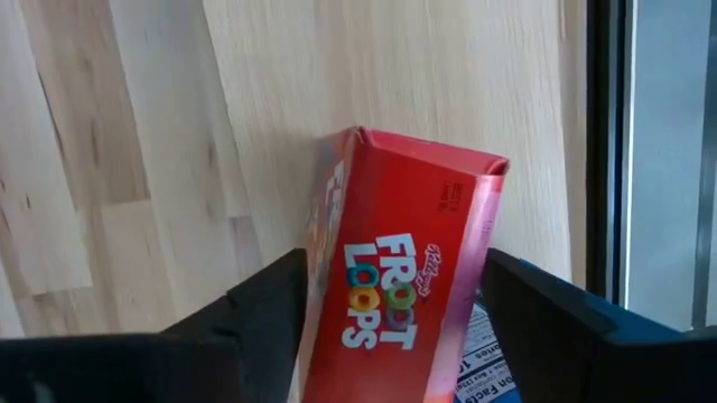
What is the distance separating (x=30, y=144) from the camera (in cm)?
21.0

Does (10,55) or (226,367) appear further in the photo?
(10,55)

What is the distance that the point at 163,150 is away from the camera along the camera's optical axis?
0.23 meters

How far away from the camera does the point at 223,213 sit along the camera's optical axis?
23.9cm

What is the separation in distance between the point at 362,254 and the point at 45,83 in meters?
0.23

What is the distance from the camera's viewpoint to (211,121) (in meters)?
0.23

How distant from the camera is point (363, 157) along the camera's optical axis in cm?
8.6

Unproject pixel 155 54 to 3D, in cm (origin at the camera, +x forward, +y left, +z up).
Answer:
(21.6, 12.6, 8.9)

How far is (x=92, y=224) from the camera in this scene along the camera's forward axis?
22.3 centimetres

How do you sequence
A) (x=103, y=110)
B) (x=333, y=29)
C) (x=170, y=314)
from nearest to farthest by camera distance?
(x=333, y=29)
(x=103, y=110)
(x=170, y=314)

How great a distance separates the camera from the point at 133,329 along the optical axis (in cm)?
23.9

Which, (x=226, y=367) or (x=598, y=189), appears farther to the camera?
(x=598, y=189)

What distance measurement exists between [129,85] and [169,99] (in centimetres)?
2.3

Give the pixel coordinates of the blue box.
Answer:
(484, 357)

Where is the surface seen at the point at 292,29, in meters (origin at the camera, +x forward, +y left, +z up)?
(0.190, 0.038, 0.091)

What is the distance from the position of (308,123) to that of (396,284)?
0.435ft

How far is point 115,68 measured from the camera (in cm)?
21.3

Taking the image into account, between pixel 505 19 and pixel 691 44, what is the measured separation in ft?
0.71
